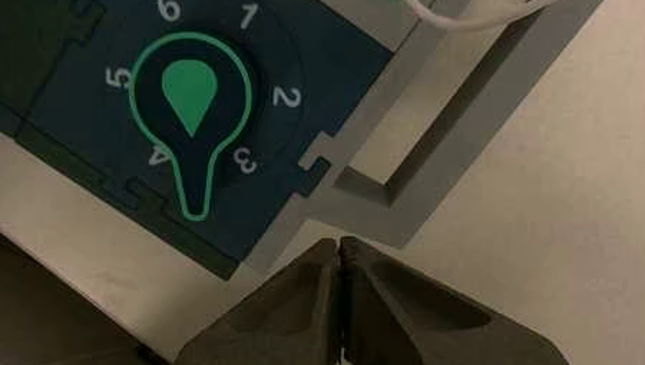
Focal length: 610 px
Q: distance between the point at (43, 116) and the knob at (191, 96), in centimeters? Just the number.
7
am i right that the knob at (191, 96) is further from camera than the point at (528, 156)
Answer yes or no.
no
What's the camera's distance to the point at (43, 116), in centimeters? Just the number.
23
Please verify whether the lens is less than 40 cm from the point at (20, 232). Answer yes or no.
yes
